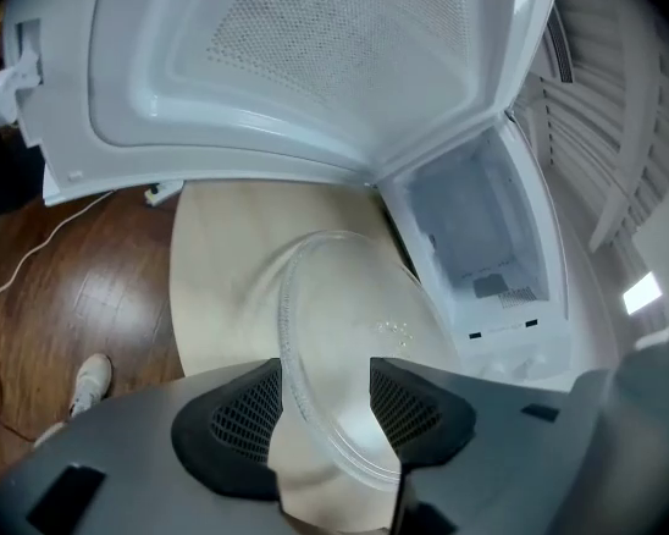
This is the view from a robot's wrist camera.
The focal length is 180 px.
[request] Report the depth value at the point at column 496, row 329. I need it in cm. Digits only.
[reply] 25.4
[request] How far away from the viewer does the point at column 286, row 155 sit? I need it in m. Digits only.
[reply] 0.125
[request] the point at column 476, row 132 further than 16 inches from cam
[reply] No
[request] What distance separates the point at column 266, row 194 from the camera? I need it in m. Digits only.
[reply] 0.141
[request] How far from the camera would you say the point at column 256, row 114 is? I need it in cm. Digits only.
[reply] 8.5
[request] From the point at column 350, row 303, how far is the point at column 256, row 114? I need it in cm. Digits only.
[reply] 15.0
